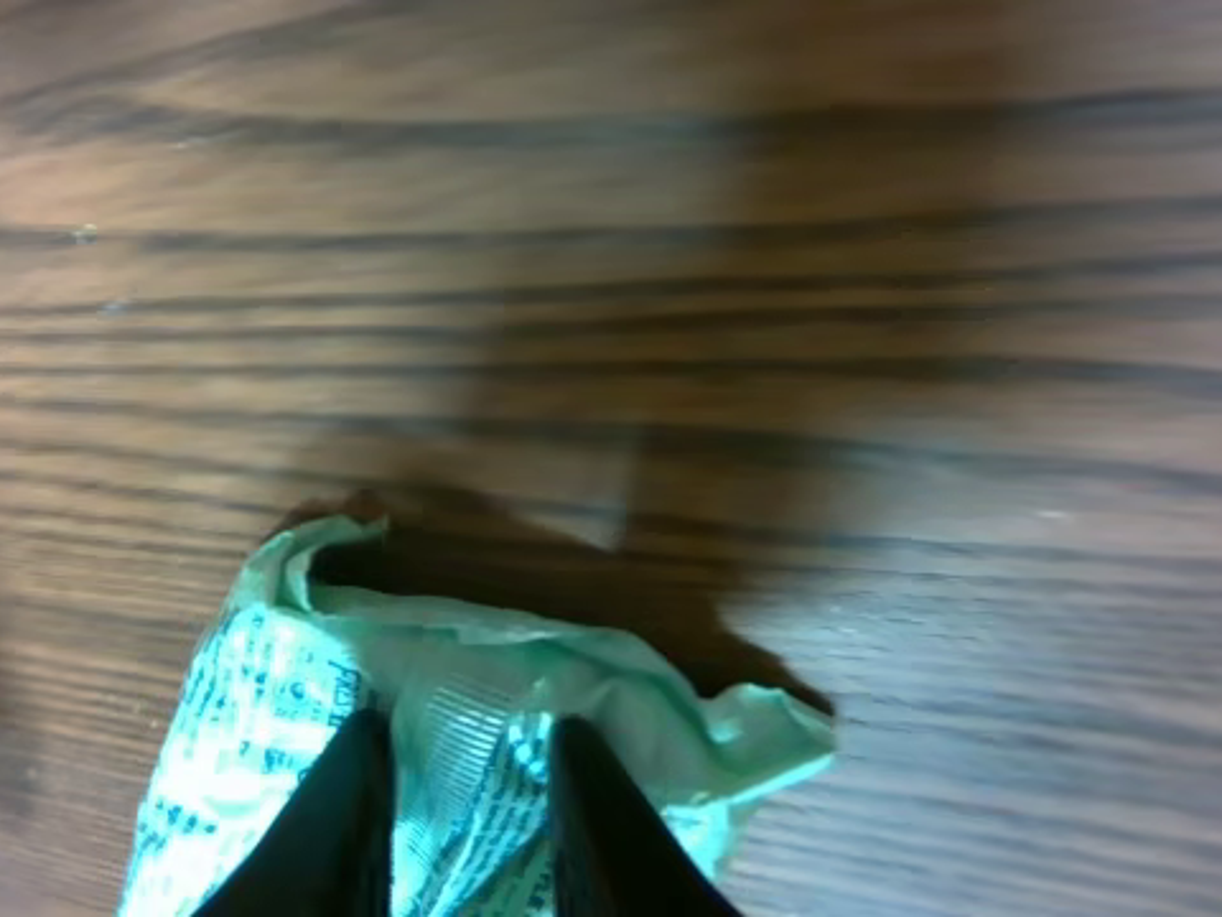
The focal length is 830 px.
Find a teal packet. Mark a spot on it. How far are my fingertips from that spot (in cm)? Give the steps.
Where the fingertips would meet: pixel (494, 758), depth ≈ 9.5 cm
Teal packet: pixel (472, 673), depth ≈ 9.0 cm
Ahead = object depth − fingertip depth = 9.0 − 9.5 = -0.5 cm
Right of the fingertips ≈ -0.2 cm
Down from the fingertips ≈ -1.1 cm
Total distance = √(ahead² + right² + down²) = √((-0.5)² + (-0.2)² + (-1.1)²) = 1.2 cm
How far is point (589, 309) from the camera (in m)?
0.083
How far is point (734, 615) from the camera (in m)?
0.096
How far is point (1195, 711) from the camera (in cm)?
8.5
